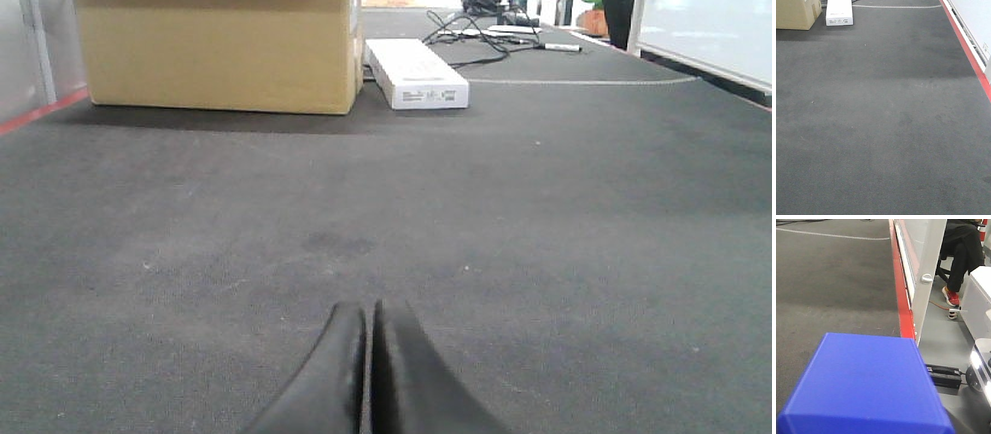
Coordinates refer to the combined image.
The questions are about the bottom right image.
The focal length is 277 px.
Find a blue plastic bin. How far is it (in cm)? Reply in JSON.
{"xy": [865, 398], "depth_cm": 8.4}
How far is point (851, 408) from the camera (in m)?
0.079
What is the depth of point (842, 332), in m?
0.601
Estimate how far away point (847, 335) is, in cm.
14.1
